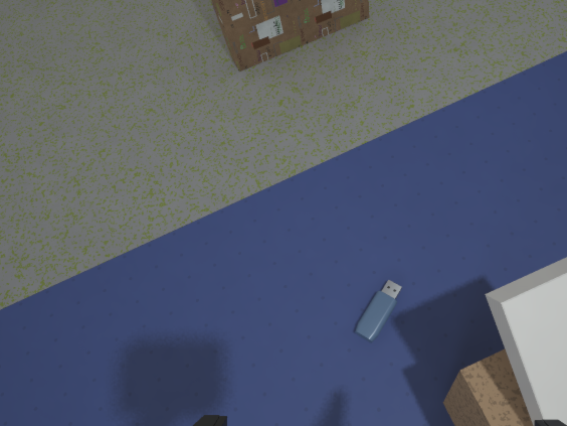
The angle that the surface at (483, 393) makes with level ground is 0 degrees.
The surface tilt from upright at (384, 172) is 90 degrees.
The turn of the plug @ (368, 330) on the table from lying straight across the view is 55 degrees.
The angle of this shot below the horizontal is 59 degrees.
